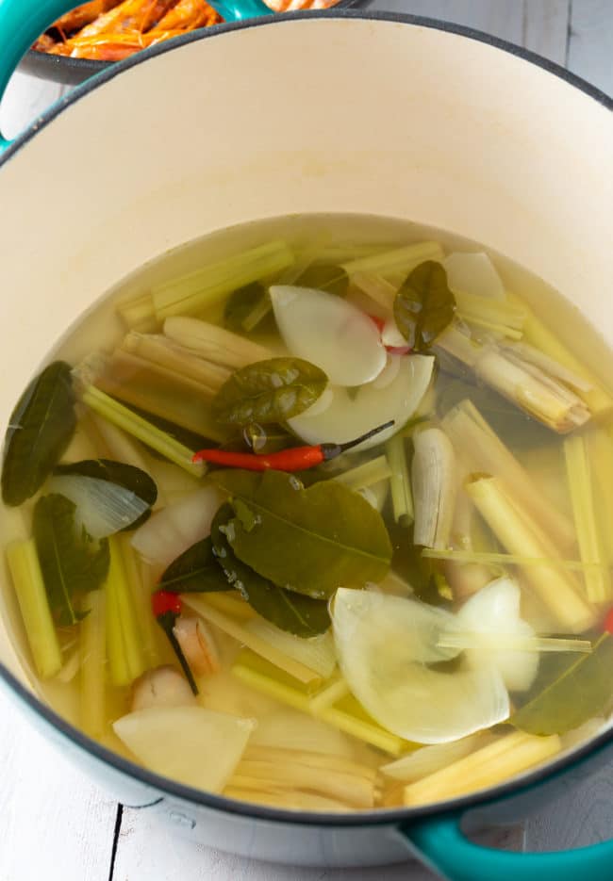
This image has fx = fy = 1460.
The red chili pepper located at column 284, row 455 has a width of 7 mm.
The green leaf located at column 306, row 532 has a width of 36 mm.
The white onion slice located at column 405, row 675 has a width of 40 mm.
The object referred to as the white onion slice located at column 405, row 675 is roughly 61 mm long.
